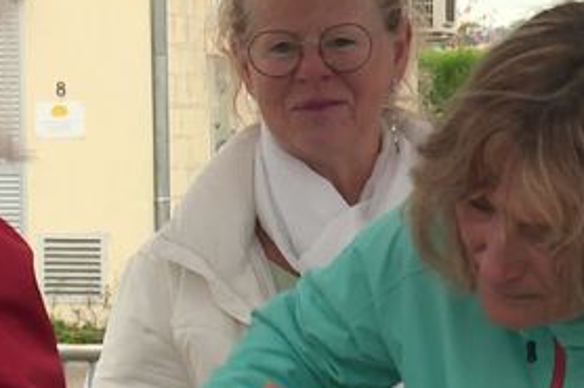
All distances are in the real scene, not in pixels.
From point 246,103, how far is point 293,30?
318mm

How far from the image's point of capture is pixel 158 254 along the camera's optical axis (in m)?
2.41

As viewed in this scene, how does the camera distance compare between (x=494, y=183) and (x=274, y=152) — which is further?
(x=274, y=152)

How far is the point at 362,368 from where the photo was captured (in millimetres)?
1979

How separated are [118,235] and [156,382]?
6370 millimetres

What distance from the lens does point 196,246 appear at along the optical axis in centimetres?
240

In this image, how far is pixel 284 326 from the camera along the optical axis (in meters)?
2.00

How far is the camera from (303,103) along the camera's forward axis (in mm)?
2536

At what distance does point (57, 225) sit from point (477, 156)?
6705 millimetres

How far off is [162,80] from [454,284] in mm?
3202

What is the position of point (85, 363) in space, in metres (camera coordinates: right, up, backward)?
(-0.59, -0.49, -4.52)

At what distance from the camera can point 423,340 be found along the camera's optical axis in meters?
1.86

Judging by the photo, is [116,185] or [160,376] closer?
[160,376]

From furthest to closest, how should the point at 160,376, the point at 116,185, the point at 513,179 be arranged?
the point at 116,185 → the point at 160,376 → the point at 513,179

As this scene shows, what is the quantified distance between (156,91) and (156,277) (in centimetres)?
240

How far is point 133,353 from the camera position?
2.40m

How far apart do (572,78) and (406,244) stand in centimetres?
36

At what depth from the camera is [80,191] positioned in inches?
321

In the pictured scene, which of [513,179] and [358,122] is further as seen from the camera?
[358,122]

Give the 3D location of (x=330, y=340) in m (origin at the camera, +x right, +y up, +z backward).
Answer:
(0.05, -0.18, -1.95)

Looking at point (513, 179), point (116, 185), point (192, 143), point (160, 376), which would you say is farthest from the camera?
point (116, 185)

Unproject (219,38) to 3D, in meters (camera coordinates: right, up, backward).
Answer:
(-0.13, 0.27, -2.75)

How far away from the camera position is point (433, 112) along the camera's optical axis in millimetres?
2851
